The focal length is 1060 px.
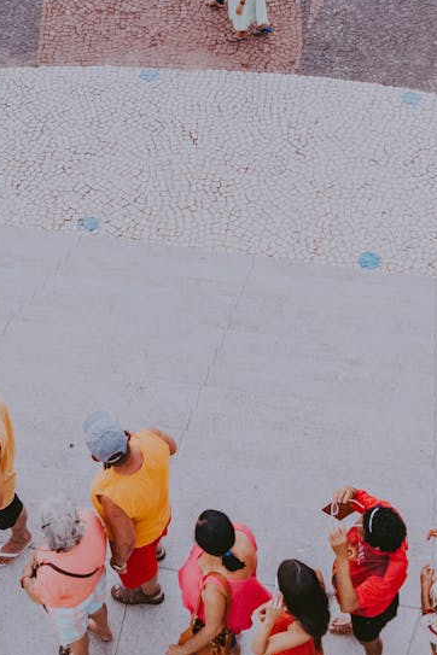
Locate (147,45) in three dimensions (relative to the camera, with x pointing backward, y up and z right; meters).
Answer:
(-8.97, 2.44, -0.61)

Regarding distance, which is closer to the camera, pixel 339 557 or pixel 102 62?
pixel 339 557

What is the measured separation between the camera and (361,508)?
170 inches

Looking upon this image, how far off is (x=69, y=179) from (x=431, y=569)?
14.8 feet

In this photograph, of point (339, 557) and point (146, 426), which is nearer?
point (339, 557)

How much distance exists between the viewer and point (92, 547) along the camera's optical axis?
13.9 feet

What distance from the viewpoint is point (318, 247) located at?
732cm

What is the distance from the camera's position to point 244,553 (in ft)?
13.6

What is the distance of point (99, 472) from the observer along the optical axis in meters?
4.95

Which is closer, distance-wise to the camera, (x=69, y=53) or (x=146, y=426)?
(x=146, y=426)

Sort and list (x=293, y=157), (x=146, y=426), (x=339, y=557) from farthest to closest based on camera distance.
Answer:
(x=293, y=157), (x=146, y=426), (x=339, y=557)

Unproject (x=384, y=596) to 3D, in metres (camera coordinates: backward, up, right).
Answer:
(-4.18, -1.01, 0.63)

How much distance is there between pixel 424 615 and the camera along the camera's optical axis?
423 cm

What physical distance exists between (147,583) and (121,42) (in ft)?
18.0

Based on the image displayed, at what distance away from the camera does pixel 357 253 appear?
7.27 m

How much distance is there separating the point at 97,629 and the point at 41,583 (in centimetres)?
66

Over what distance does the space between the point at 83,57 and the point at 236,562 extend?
589 cm

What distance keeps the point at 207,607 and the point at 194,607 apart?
11 centimetres

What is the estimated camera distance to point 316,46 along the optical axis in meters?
8.88

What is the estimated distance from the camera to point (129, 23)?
918 centimetres

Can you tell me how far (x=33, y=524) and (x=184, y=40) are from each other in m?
5.09

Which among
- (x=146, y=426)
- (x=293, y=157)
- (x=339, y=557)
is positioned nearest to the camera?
(x=339, y=557)

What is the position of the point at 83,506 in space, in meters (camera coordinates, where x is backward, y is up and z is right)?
(-5.31, -0.86, -0.65)
